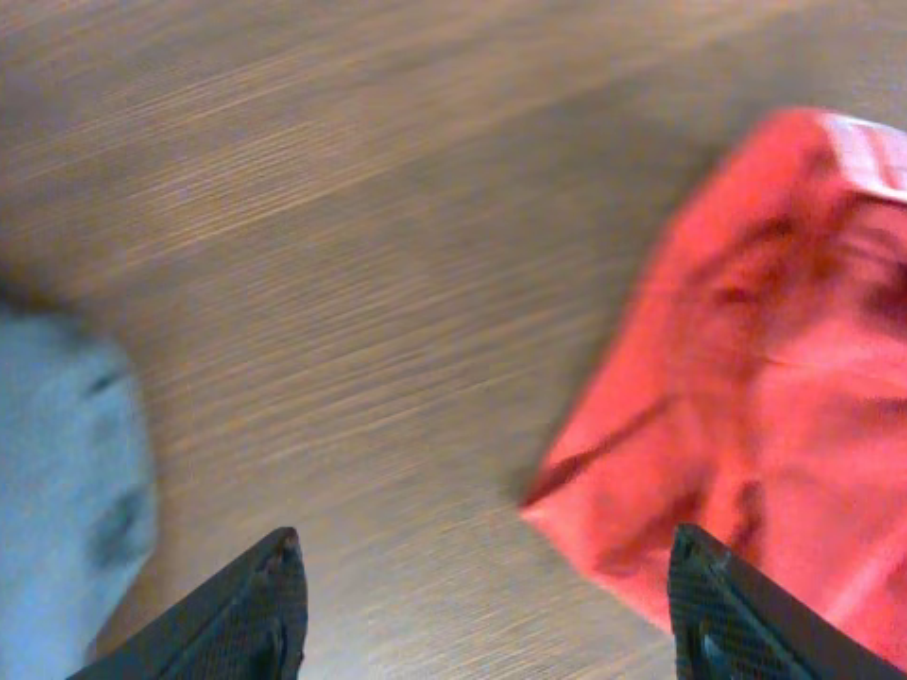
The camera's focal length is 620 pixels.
Input: is the fabric located at x=832, y=412 left of the jaws
Options: Yes | No
Output: No
Input: How much reach is still needed along the approach axis to get level with the fabric located at x=832, y=412?
Options: 11.6 centimetres | 25.3 centimetres | 119.6 centimetres | 55.0 centimetres
Output: 11.6 centimetres
